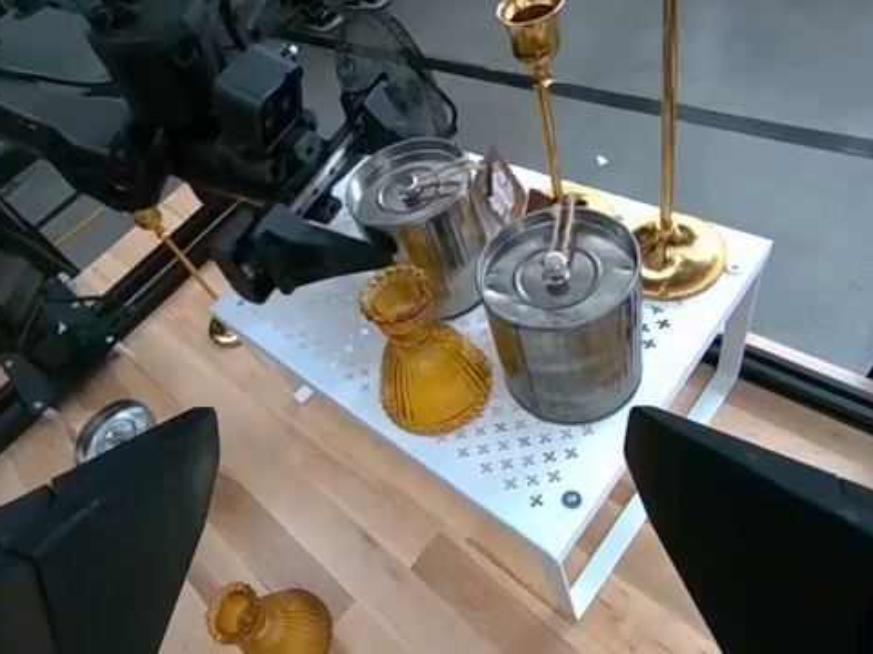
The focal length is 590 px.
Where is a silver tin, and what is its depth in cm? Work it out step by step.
Location: (568, 326)
Edges: (488, 316), (639, 316)
Span in the image = 639 - 488 = 151 px
True span: about 7.0 cm
Distance from the camera = focal length * true span / span in the image = 590 * 7.0 / 151 = 27.4 cm
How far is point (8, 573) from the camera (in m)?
0.054
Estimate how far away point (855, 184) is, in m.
1.496
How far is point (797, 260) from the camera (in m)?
1.422
